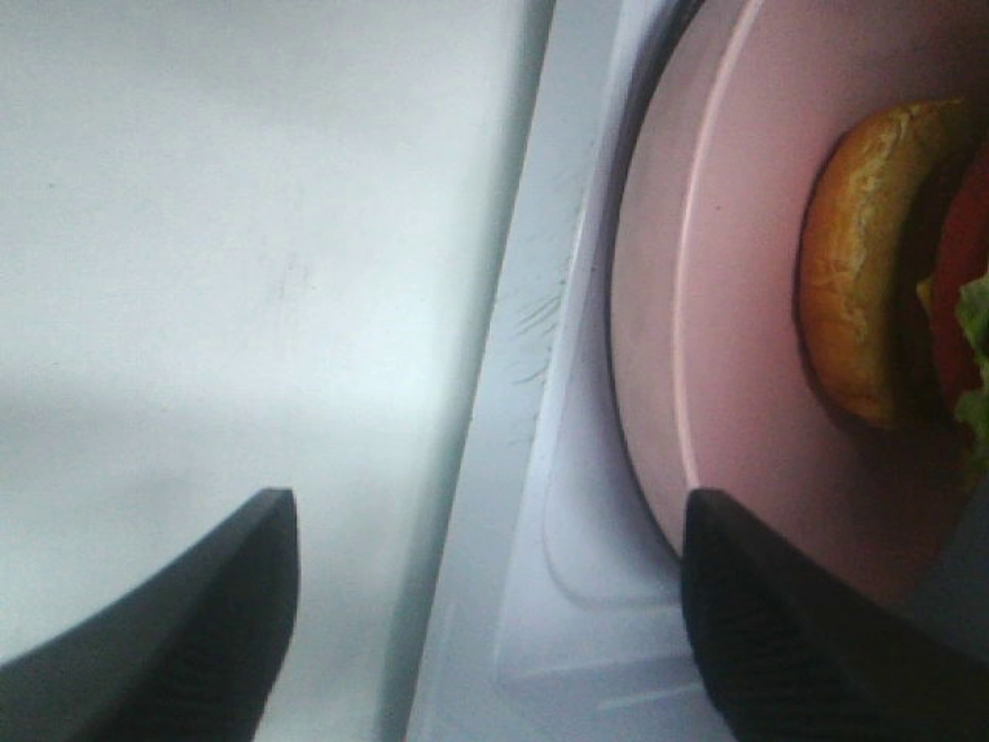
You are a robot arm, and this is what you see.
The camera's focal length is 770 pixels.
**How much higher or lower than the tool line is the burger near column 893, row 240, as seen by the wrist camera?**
Up: 0.017 m

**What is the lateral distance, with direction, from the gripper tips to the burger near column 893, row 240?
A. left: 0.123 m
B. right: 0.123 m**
B

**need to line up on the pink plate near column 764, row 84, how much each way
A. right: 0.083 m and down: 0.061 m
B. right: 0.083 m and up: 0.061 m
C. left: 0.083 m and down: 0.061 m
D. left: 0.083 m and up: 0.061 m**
B

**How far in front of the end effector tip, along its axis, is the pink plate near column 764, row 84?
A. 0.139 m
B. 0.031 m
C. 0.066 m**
A

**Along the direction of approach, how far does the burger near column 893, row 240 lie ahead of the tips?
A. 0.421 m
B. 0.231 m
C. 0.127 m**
C

